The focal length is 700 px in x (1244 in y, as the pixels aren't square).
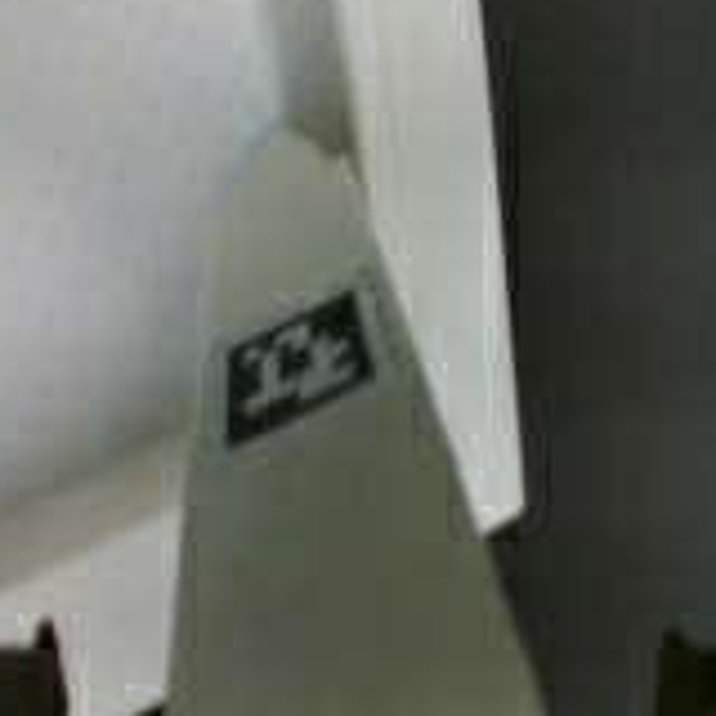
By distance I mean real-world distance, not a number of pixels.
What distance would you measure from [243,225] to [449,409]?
55 millimetres

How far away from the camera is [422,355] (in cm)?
16.4

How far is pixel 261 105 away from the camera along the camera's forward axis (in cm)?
17.2

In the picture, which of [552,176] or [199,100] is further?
[552,176]

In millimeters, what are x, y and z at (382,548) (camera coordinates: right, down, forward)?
(2, 11, 72)

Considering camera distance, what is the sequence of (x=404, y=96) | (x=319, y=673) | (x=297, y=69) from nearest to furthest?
(x=319, y=673) < (x=404, y=96) < (x=297, y=69)

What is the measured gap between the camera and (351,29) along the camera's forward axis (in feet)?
0.478

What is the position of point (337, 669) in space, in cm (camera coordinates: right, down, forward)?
(-0.2, 1.6, 6.3)

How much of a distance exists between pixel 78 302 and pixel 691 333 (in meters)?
0.167

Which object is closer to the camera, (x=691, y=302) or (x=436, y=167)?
(x=436, y=167)

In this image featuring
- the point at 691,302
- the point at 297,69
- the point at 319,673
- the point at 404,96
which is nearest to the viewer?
the point at 319,673

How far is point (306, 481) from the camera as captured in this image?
0.082 m

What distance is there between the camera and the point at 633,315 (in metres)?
0.202

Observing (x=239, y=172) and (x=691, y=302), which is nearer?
(x=239, y=172)

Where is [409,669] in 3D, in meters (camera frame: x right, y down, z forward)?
(0.004, 0.015, 0.061)

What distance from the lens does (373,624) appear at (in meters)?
0.066

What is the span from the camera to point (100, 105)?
6.52 inches

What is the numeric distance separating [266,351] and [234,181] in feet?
0.237

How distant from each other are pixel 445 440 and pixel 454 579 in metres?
0.015

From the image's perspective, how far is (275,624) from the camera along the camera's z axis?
69 millimetres

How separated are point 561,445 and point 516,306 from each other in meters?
0.029

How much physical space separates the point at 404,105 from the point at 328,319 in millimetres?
54

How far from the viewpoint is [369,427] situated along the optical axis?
0.086m
